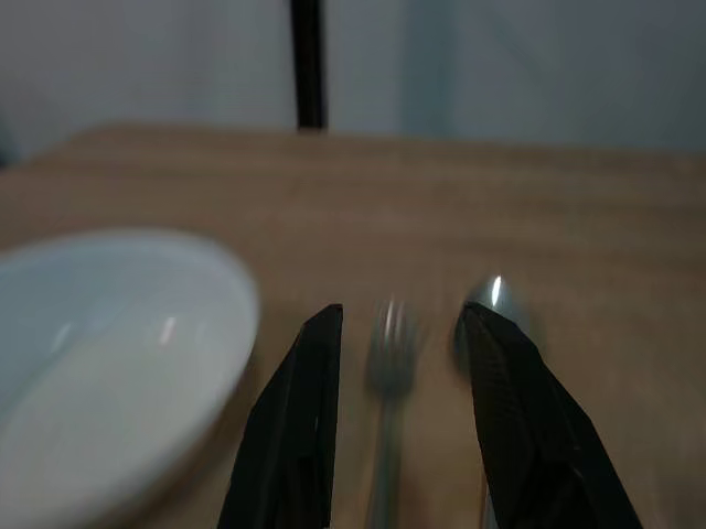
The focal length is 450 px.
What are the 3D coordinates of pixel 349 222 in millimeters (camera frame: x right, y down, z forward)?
(-3, -27, 327)

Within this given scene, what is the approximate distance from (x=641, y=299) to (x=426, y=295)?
0.125m

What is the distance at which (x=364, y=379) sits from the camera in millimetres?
200

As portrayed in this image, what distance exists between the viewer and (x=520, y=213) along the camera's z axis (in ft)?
1.128

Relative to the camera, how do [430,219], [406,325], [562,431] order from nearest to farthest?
[562,431] < [406,325] < [430,219]

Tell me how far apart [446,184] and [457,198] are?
2.8 cm

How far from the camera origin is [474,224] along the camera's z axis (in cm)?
32.8

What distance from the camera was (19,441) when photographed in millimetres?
175

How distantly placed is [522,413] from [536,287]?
0.207 meters

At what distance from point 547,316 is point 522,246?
0.246 ft

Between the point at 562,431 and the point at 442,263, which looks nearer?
the point at 562,431

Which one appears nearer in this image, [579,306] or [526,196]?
[579,306]

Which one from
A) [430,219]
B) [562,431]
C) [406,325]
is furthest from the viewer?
[430,219]

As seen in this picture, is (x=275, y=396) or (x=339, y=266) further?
(x=339, y=266)

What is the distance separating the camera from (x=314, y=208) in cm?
34.5

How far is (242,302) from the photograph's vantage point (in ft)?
0.642

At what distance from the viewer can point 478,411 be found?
9.0cm

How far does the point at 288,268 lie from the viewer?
275 mm

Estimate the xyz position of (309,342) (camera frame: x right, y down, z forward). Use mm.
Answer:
(-9, 16, 86)

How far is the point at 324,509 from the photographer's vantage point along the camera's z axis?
0.072 meters

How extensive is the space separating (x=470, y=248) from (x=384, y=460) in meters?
0.170

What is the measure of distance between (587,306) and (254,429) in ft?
0.750

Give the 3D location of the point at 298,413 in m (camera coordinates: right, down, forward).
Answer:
(-0.009, 0.024, 0.070)
